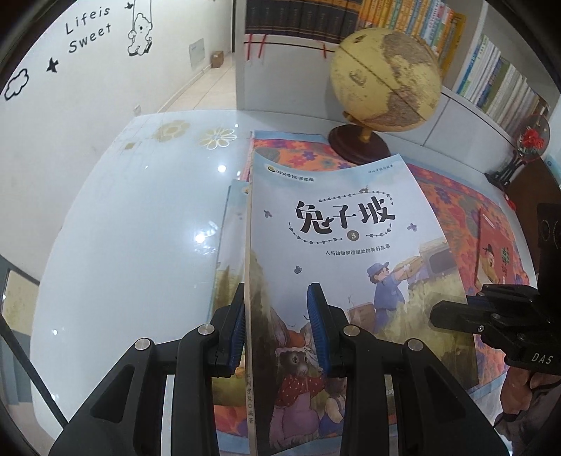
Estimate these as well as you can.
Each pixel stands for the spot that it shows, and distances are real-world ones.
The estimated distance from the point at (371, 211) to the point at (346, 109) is 9.1 inches.
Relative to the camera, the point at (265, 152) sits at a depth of 13.4 inches.
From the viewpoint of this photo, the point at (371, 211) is 6.9 inches away.
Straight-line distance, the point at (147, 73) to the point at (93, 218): 72.6 inches.
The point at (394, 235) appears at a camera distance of 6.2 inches.
